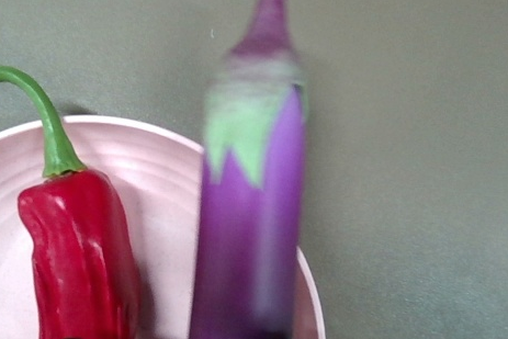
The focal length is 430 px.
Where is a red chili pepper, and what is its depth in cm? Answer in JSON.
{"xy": [72, 214], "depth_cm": 15.9}
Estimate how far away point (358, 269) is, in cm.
19.9
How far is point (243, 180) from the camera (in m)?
0.134
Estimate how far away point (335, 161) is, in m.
0.198
